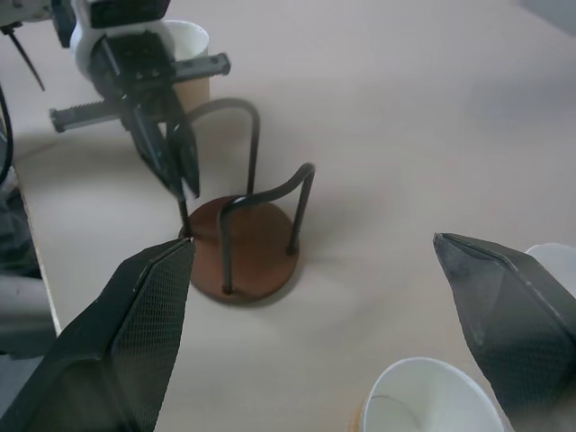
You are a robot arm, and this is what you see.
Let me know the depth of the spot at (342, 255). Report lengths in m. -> 0.310 m
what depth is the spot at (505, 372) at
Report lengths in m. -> 0.072 m
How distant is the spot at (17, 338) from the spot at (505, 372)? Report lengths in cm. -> 51.2 cm
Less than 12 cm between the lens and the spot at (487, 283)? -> yes
